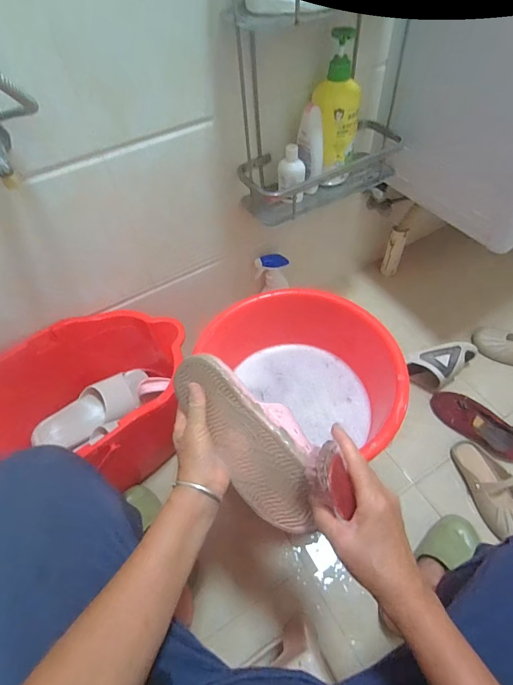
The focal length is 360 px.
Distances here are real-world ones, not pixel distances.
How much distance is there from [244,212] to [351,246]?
1.438ft

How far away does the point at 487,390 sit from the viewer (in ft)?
3.024

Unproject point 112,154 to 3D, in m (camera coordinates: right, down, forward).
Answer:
(-0.237, -0.310, 0.598)

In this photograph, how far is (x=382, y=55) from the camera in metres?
0.737

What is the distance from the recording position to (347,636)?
66.8 cm

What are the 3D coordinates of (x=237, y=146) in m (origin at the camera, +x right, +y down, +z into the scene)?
(-0.037, -0.373, 0.691)

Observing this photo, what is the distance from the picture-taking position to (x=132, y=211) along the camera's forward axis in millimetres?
689

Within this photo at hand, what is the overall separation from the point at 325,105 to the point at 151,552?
73.8 cm

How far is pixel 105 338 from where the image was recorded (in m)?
0.825

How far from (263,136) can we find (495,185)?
454 millimetres

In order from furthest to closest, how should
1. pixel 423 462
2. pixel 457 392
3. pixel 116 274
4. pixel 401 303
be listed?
pixel 401 303 → pixel 457 392 → pixel 423 462 → pixel 116 274

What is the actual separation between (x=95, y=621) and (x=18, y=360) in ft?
1.796

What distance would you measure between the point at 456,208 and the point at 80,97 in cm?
73.0

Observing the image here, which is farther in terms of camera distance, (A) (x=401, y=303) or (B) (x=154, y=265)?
(A) (x=401, y=303)

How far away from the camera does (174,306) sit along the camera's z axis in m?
0.864

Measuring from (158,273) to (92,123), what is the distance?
0.313m

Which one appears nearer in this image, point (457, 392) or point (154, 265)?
point (154, 265)

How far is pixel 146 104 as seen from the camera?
22.98 inches

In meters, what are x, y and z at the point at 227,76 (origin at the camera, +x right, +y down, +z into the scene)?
(-0.048, -0.439, 0.599)

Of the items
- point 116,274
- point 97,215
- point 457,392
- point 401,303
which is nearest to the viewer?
point 97,215

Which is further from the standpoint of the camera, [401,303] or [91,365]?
[401,303]

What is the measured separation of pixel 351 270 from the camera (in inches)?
45.79

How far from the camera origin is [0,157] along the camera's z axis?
470mm
